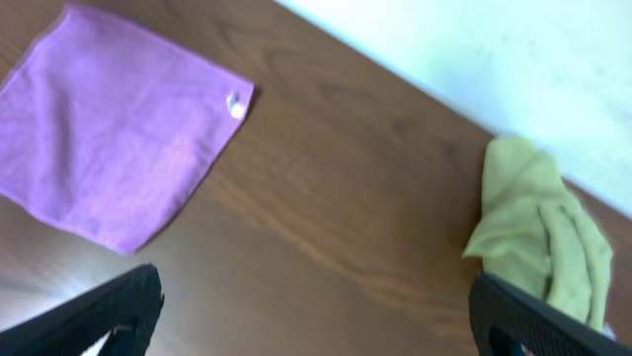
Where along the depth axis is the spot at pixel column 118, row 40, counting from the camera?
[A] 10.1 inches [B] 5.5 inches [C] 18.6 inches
C
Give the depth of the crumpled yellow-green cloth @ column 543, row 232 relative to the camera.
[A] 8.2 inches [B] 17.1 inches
B
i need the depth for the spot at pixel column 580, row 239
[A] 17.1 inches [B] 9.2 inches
A
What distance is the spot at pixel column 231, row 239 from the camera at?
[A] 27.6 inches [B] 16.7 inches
B
